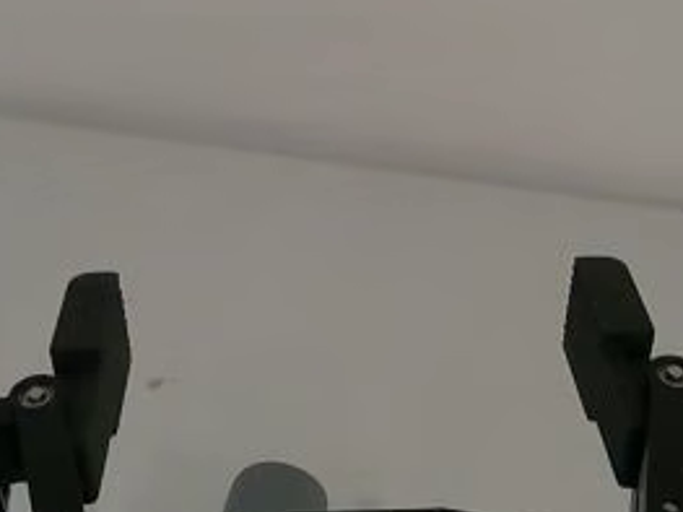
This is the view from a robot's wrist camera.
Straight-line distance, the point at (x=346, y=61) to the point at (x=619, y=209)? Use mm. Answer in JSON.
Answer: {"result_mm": 140}
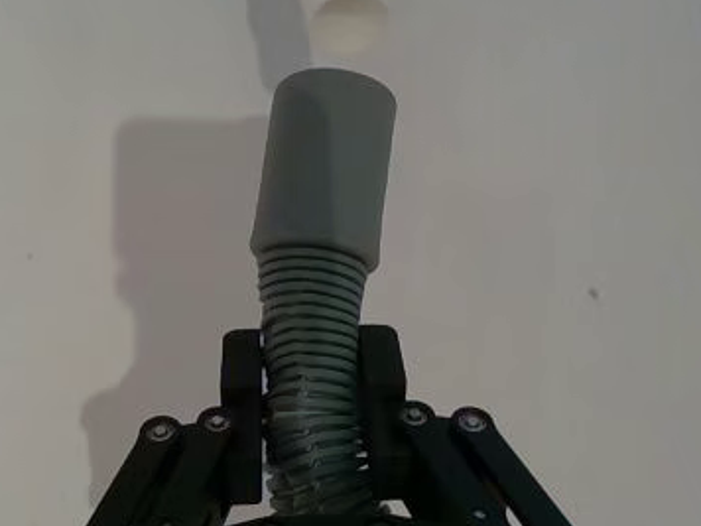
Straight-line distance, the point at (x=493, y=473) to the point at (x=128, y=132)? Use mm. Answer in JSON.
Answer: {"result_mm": 161}
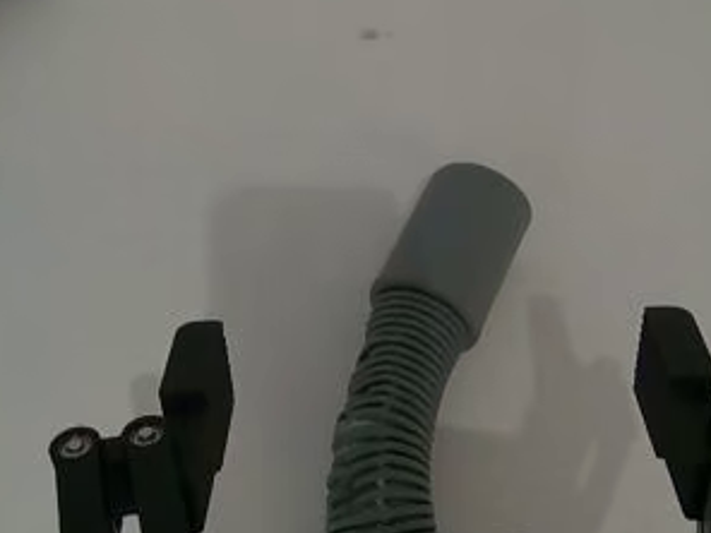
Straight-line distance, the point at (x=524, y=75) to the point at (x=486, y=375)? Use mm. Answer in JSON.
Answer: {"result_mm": 107}
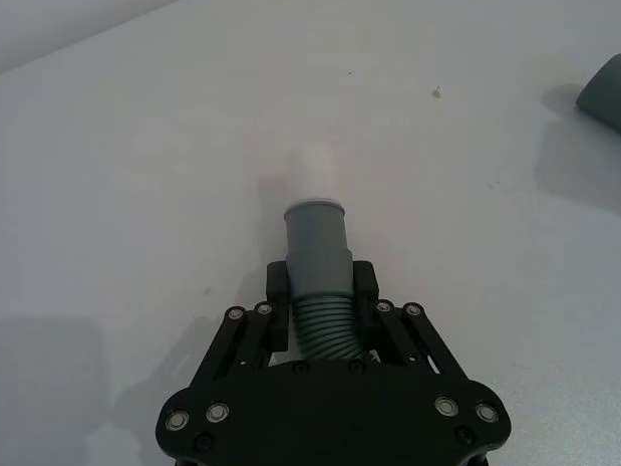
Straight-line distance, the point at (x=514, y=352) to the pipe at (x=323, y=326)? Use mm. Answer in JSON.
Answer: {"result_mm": 76}
